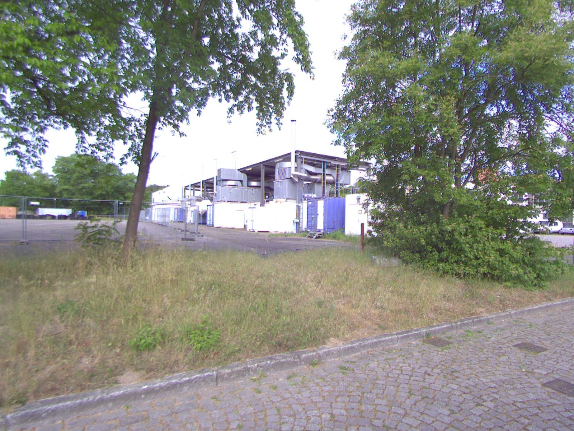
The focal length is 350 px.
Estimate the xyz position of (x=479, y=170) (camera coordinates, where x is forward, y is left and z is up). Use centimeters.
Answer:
(1024, -572, 127)

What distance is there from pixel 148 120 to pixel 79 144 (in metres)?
2.08

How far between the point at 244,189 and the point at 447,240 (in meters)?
35.8

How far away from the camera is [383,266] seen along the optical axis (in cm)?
806

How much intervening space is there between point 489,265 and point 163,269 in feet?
20.9

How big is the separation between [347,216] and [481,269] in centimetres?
1769

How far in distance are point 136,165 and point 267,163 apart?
1287 inches

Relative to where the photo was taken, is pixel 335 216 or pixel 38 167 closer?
pixel 38 167

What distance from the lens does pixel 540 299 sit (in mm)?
6386

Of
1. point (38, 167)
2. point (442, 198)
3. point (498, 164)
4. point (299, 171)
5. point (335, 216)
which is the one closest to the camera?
point (442, 198)

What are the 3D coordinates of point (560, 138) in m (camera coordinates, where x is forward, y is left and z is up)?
(6.55, -5.26, 1.42)

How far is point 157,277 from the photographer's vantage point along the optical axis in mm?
6289

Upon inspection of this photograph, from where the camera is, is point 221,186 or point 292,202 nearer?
point 292,202

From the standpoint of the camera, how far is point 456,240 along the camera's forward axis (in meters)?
6.90

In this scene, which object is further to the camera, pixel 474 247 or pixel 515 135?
pixel 515 135

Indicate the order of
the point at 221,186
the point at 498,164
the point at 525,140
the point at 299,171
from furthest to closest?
1. the point at 221,186
2. the point at 299,171
3. the point at 498,164
4. the point at 525,140

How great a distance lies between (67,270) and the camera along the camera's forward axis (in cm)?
648

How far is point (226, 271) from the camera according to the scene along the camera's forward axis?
7.17 meters

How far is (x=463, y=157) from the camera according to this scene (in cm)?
999

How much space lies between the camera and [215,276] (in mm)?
6396

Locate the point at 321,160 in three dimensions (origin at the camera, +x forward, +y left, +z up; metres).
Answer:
(34.66, -3.47, 5.17)

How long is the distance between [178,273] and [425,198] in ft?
18.0

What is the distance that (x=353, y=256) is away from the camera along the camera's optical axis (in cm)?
948
